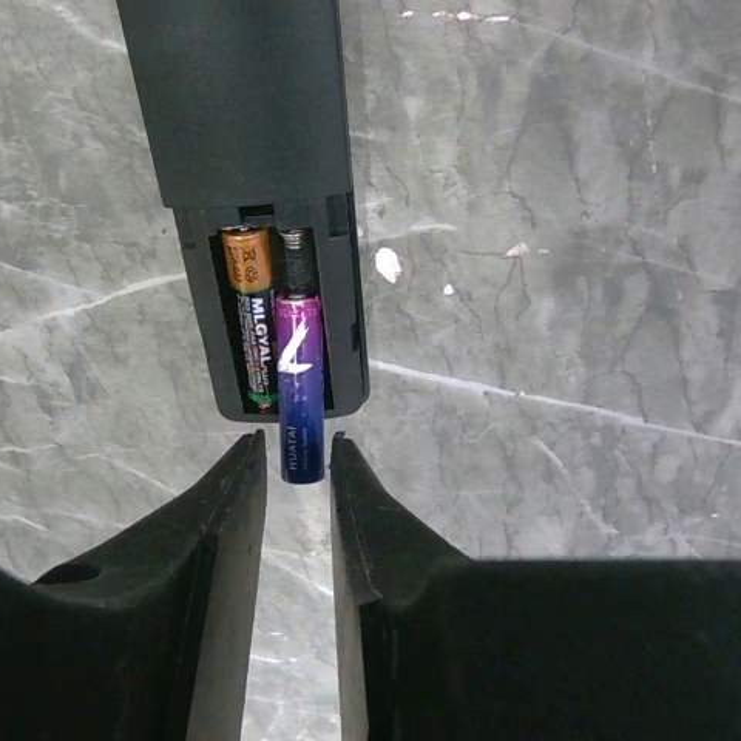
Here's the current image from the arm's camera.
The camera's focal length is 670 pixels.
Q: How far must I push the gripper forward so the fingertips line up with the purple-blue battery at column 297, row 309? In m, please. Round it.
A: 0.02 m
